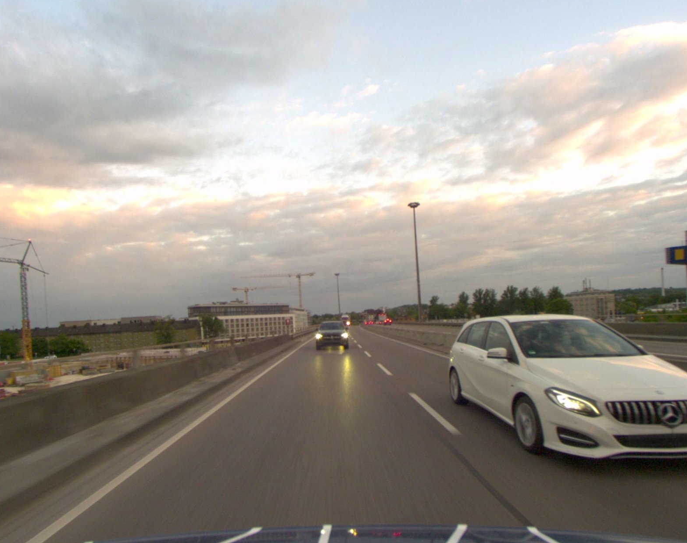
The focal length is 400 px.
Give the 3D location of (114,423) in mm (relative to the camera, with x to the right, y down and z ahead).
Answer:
(-3483, 2293, 5665)

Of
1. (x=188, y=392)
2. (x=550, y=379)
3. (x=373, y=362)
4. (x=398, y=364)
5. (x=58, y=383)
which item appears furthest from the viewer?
(x=58, y=383)

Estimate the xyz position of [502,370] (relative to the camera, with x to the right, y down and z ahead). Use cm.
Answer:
(224, 141, 558)

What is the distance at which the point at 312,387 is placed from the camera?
988 centimetres

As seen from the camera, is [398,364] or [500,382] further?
[398,364]

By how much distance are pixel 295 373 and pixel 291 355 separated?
22.4 ft

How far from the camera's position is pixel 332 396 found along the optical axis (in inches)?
341

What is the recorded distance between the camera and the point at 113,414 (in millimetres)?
5681

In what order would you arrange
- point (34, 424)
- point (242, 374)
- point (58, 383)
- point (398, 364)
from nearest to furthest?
1. point (34, 424)
2. point (242, 374)
3. point (398, 364)
4. point (58, 383)

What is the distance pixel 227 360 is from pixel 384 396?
6.12m

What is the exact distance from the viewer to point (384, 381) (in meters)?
10.5

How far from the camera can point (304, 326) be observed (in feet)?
137

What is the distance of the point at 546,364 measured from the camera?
562cm

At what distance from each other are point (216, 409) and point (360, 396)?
10.00 feet

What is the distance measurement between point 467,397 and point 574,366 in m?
1.56

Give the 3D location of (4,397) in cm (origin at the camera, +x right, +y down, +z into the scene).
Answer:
(-5326, 1968, 5838)

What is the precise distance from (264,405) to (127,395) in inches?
103

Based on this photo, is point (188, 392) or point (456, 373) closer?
point (456, 373)

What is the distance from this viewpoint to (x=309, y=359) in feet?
56.5

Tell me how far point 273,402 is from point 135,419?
2.87 metres

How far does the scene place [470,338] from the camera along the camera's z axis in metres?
6.70

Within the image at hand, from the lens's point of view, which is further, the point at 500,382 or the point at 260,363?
the point at 260,363

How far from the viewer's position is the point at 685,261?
255ft
